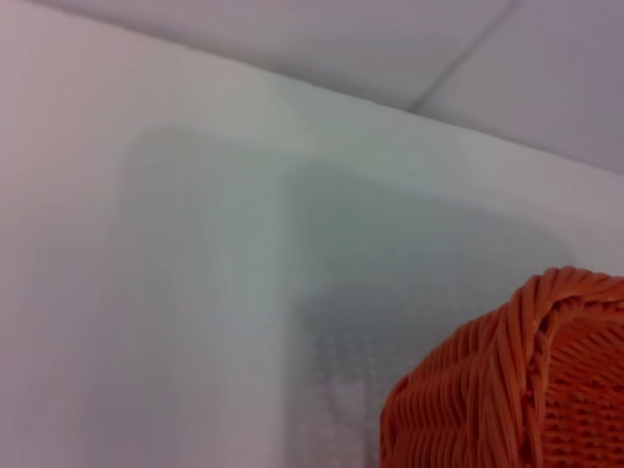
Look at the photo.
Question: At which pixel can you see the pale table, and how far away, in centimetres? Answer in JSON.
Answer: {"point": [175, 293], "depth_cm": 26.3}

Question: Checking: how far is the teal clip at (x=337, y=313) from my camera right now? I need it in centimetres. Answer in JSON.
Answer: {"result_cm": null}

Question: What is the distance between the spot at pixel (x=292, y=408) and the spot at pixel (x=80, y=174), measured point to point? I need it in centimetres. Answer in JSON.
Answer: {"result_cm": 14.1}

